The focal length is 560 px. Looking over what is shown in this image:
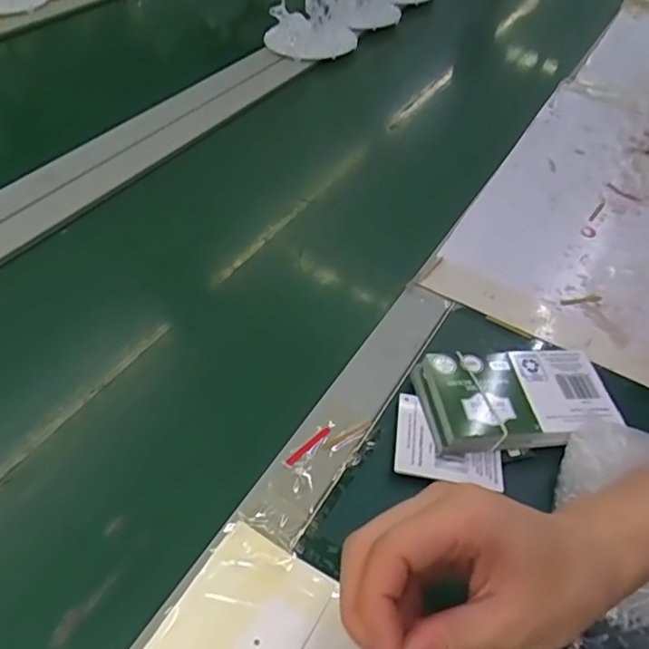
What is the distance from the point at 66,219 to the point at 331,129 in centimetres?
46.6

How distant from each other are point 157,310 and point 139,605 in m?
0.54

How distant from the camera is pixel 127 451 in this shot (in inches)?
41.25

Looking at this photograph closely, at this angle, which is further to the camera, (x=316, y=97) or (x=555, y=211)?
(x=316, y=97)

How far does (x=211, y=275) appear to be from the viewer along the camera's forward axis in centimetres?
113.9

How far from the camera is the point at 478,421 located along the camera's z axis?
0.37 meters

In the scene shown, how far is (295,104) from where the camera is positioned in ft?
2.85

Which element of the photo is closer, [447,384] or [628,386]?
[447,384]

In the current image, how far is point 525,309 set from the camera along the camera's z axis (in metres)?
0.47

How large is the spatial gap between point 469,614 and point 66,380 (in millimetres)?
961

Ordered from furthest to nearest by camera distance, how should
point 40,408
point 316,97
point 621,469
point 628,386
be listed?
point 40,408 > point 316,97 > point 628,386 > point 621,469

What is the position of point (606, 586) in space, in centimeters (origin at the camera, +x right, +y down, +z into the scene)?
(12.6, 11.7, 25.1)

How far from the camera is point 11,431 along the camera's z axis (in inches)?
38.79

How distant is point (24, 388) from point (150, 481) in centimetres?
28.0

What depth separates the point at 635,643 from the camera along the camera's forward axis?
0.30 metres

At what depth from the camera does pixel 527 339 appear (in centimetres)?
45.9

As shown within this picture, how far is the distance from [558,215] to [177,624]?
19.56 inches

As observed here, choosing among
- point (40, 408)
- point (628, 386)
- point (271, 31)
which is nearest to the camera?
point (628, 386)

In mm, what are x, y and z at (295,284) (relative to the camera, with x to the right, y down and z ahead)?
(-63, -90, 1251)

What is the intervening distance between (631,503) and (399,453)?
0.14 metres

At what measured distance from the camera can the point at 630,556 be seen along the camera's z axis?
26.2cm

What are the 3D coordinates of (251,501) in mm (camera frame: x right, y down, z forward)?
(-45, 110, 348)

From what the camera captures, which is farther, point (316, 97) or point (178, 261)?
point (178, 261)
